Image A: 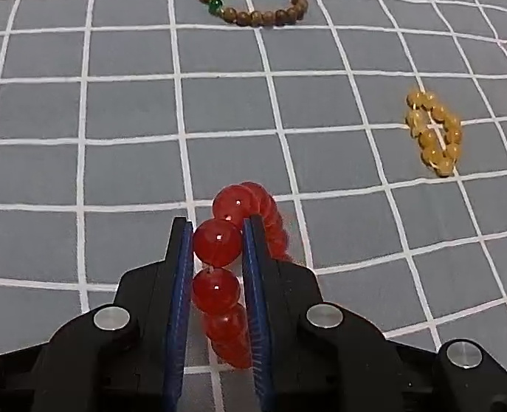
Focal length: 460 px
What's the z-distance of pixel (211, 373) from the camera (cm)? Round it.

17

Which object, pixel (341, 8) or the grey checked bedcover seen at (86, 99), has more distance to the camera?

pixel (341, 8)

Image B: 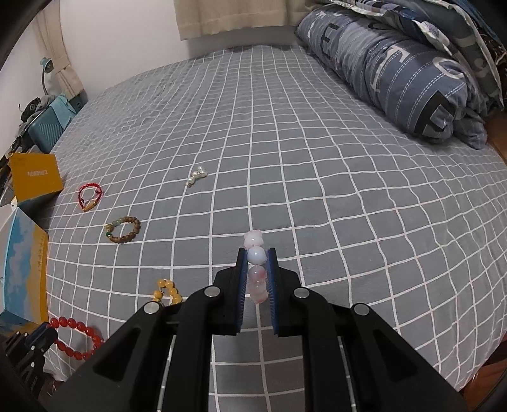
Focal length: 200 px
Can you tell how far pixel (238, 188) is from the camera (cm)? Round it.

28

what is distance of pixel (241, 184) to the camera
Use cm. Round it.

28

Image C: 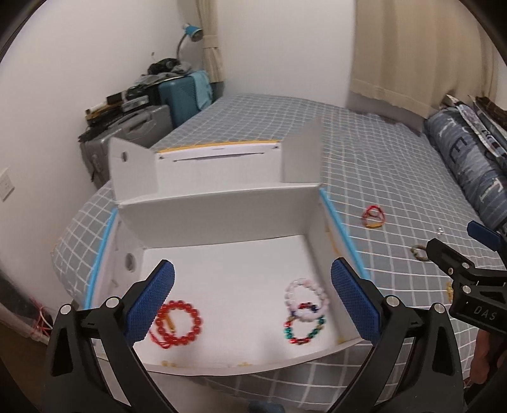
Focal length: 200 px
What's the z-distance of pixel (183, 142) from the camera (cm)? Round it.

73

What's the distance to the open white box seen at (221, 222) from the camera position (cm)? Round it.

32

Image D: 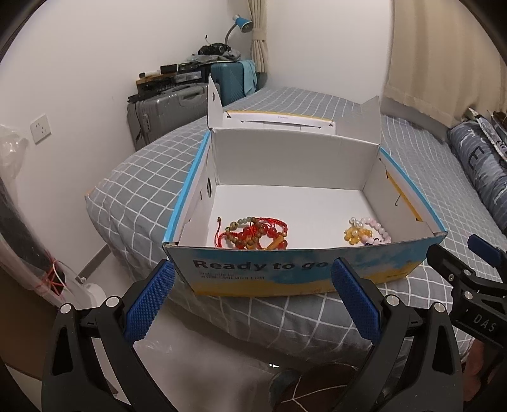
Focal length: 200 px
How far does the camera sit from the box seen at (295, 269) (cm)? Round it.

18

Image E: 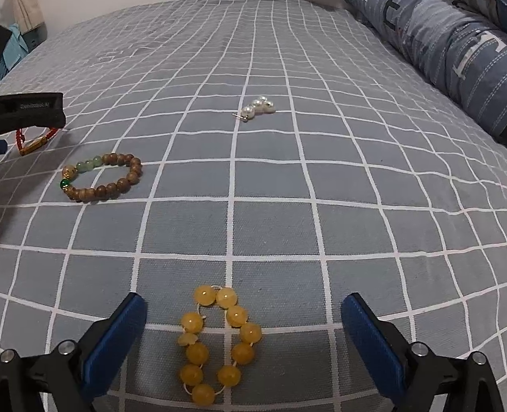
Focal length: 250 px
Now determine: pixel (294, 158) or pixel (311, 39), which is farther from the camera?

pixel (311, 39)

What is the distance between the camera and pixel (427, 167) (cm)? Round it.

18

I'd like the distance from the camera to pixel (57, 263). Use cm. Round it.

11

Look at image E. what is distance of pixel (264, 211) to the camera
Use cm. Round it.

14

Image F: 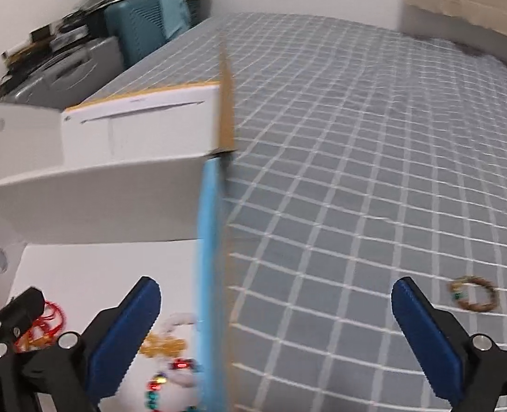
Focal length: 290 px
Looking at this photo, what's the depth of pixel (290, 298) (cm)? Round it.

28

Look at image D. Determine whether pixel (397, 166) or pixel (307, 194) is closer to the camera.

pixel (397, 166)

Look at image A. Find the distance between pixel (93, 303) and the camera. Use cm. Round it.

18

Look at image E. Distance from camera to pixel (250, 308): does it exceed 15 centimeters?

no

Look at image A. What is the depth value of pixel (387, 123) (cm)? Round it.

25

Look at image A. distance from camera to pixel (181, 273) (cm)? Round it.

10

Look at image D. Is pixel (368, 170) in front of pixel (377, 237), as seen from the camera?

no

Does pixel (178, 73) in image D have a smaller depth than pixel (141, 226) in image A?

no

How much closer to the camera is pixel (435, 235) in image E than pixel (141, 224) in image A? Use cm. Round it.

6

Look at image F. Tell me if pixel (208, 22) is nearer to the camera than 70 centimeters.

no

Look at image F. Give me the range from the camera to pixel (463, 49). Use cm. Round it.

73

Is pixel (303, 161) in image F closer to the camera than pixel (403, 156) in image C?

yes

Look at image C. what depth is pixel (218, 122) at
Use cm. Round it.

89

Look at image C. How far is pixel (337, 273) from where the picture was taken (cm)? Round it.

10

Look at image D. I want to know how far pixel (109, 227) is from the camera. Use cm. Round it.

34

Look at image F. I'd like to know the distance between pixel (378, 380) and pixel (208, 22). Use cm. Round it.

128

